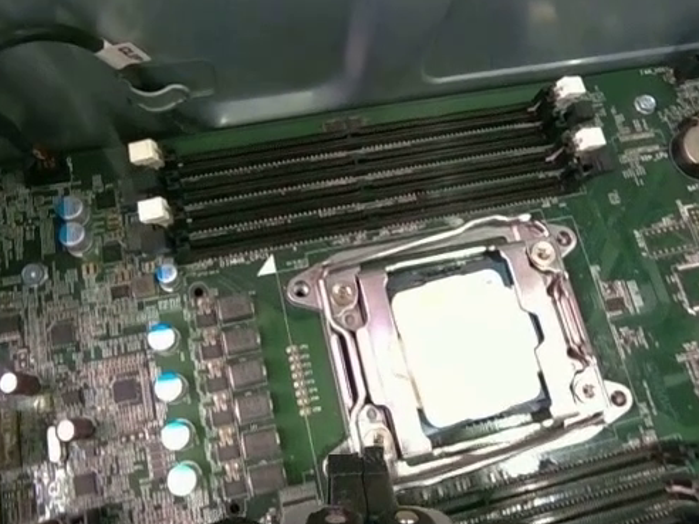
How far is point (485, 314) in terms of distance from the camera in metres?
0.181

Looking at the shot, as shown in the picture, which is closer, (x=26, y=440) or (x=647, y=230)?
(x=26, y=440)

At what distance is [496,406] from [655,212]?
0.323 ft

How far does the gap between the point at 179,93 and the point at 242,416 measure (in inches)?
4.00

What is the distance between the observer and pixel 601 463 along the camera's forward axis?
17.9cm

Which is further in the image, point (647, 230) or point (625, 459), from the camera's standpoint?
point (647, 230)

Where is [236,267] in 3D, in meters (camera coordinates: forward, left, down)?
(0.183, 0.037, 0.002)

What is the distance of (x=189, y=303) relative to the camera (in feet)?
0.583

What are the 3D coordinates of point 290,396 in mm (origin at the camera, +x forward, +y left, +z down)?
(174, 18, 42)

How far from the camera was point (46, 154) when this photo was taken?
17.2cm

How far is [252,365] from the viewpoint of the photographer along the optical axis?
0.553ft

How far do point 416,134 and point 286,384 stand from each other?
9.7 cm

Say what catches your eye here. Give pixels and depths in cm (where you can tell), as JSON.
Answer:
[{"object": "cpu cover", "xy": [557, 323], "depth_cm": 18.6}, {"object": "thin wire locking lever", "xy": [434, 237]}]

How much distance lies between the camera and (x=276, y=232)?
0.611ft

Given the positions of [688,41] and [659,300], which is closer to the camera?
[659,300]

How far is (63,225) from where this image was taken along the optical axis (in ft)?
0.585

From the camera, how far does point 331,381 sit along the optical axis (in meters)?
0.177

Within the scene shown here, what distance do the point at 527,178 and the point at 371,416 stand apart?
0.331ft
